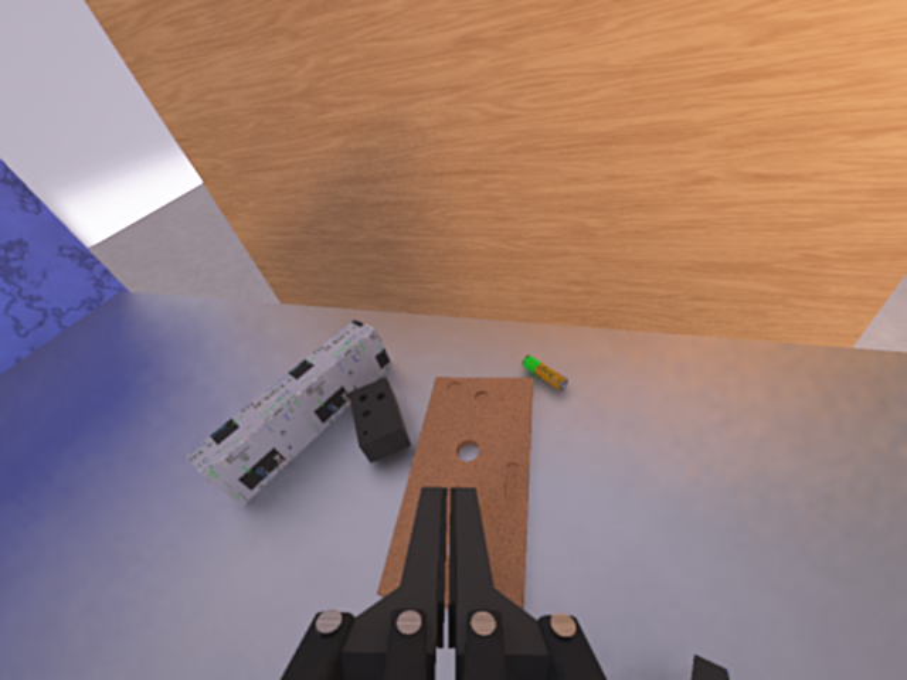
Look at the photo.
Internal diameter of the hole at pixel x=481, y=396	1.4 cm
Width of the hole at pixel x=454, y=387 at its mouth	1.4 cm
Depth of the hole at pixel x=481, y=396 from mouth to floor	0.5 cm
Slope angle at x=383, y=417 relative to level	0°
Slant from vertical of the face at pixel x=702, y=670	74°
